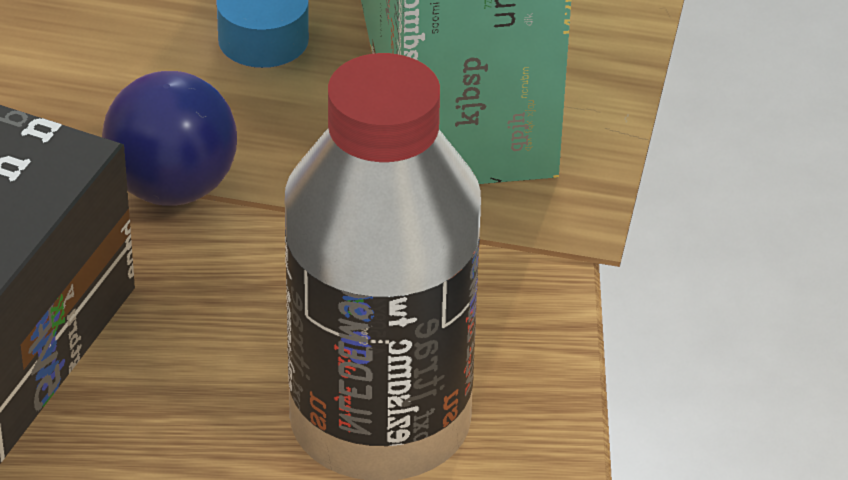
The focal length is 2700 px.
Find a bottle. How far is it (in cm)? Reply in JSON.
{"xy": [381, 278], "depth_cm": 73.0}
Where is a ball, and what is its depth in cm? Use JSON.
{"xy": [172, 136], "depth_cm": 83.7}
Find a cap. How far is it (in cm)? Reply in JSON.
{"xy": [262, 31], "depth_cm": 90.7}
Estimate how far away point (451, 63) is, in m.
0.840
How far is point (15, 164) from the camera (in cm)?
79.2
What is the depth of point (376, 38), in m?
0.907
